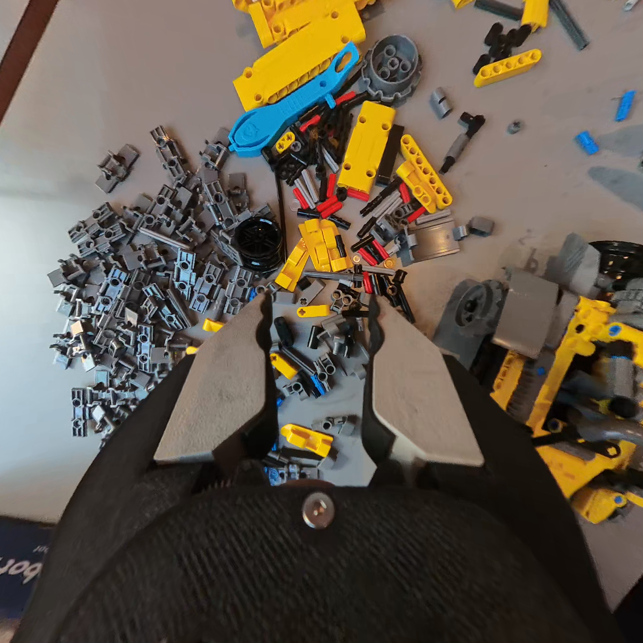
How far from the camera would you say the point at (335, 343) is? 192 mm.
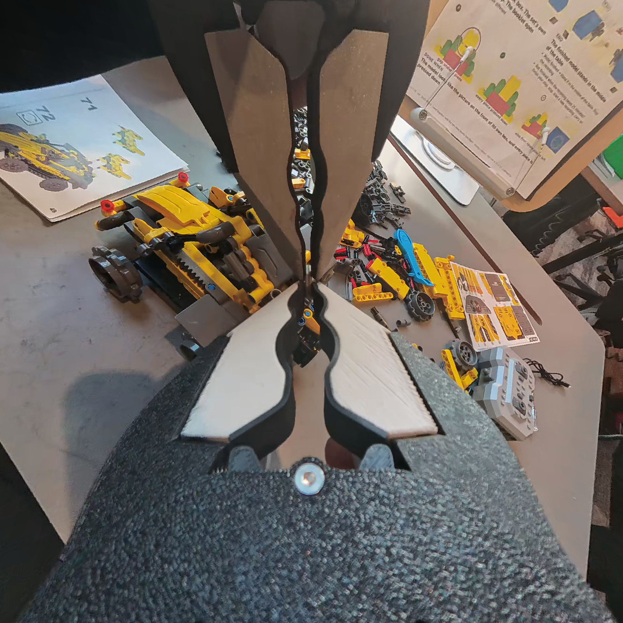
How far from the camera would you say the point at (575, 163) is? 417 mm.
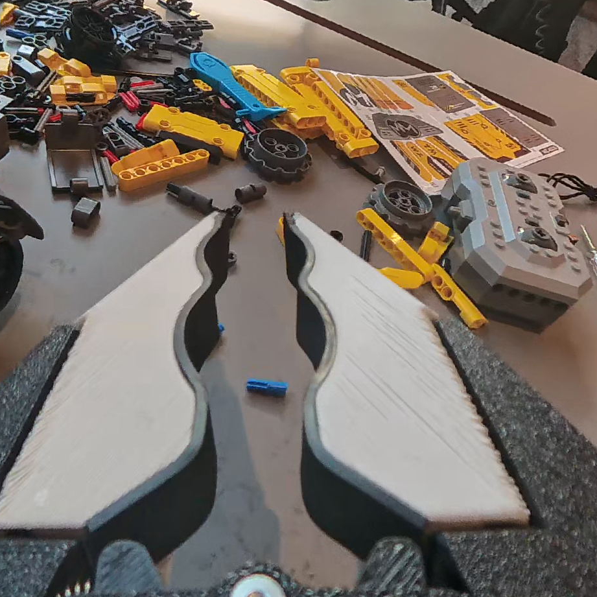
How far from the camera would you say the point at (282, 81) is? 383 mm.
